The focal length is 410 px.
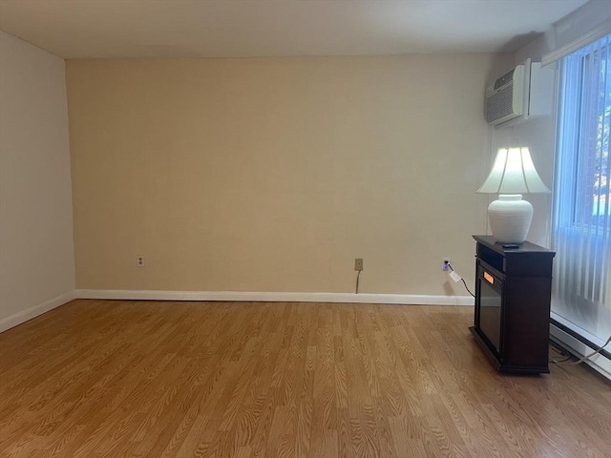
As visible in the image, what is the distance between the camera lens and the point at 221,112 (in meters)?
3.82

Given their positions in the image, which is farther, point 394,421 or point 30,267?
point 30,267

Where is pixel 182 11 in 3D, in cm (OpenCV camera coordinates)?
(-83, -147, 275)

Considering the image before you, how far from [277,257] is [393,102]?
180 cm

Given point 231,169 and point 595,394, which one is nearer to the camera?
point 595,394

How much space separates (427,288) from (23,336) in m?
3.35

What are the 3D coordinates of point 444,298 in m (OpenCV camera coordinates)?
(1.30, 0.65, 3.82)

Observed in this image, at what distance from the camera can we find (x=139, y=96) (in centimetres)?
384

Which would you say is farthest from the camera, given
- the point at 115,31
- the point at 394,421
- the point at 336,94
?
the point at 336,94

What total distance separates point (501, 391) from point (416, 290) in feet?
5.41

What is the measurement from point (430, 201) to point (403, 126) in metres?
0.74

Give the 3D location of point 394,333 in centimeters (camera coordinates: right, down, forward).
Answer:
(68, 80, 311)

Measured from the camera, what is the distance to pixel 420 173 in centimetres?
376

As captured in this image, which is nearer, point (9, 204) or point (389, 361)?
point (389, 361)

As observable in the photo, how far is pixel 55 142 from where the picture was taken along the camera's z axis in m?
3.75

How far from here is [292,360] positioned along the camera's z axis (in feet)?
8.60

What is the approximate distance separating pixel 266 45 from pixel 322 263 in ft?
6.52

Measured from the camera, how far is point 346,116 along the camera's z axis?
376cm

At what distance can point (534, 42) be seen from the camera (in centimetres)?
327

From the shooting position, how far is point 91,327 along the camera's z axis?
322 cm

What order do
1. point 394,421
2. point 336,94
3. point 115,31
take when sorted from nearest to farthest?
point 394,421 → point 115,31 → point 336,94

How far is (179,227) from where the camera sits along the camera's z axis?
12.9ft

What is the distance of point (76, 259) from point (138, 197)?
0.88m
